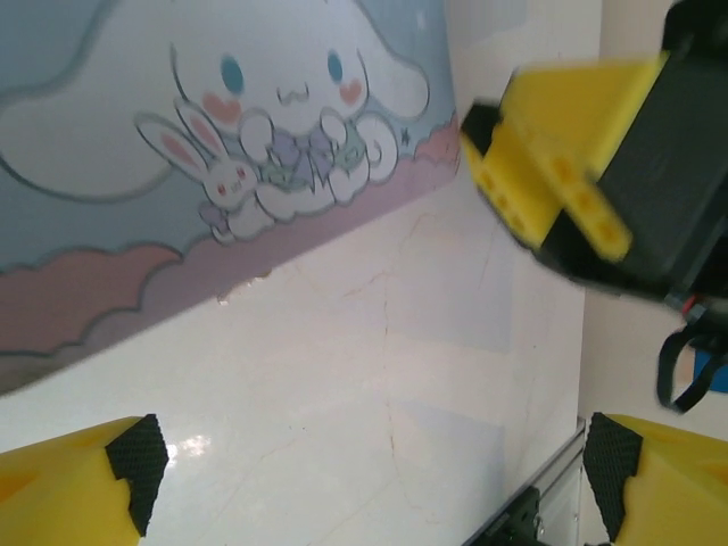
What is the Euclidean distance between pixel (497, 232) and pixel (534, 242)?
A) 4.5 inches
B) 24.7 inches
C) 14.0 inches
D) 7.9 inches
D

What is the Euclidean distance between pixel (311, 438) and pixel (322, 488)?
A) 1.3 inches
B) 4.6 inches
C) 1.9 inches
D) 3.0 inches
A

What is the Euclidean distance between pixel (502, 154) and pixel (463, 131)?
0.7 inches.

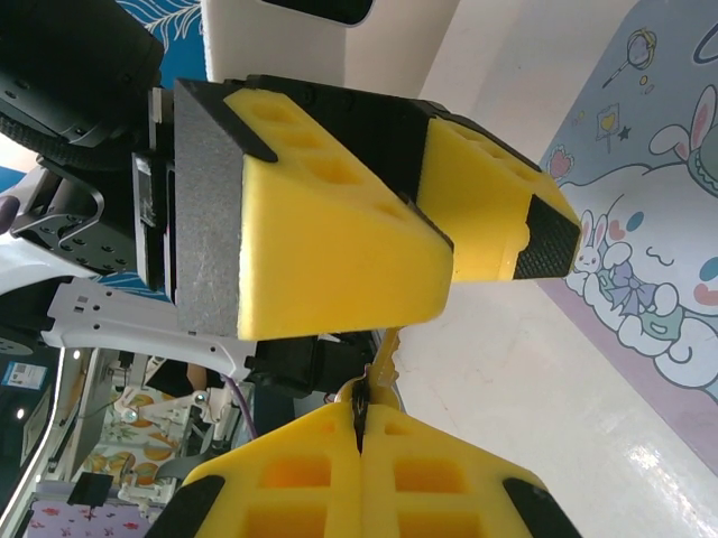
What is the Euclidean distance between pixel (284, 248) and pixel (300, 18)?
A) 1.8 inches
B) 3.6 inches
B

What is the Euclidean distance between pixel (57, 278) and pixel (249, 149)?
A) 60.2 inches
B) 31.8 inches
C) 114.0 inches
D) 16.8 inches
D

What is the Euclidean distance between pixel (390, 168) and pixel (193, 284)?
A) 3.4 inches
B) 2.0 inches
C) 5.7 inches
A

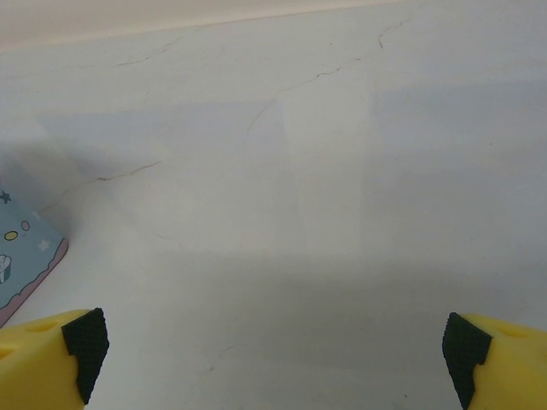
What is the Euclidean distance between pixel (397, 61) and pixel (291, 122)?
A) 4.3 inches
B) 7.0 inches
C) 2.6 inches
A

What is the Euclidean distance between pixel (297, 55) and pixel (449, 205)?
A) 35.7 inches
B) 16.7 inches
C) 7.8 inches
C

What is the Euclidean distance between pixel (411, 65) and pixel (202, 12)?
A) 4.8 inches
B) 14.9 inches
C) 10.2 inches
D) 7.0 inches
C

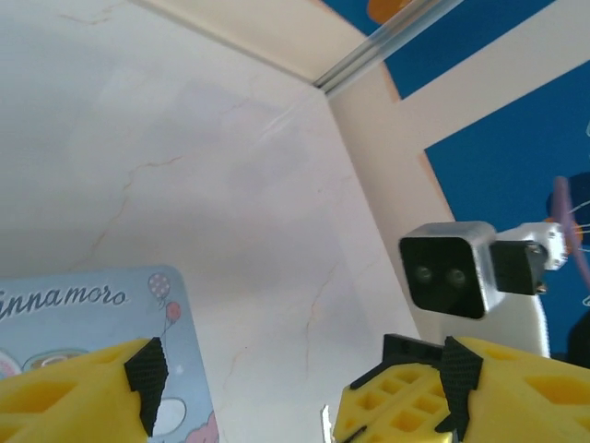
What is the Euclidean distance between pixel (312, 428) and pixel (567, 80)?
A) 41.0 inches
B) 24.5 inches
B

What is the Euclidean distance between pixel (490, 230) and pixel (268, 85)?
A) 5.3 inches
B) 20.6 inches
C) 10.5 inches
B

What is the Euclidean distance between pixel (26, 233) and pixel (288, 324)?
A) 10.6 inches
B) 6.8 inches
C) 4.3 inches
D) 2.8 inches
A

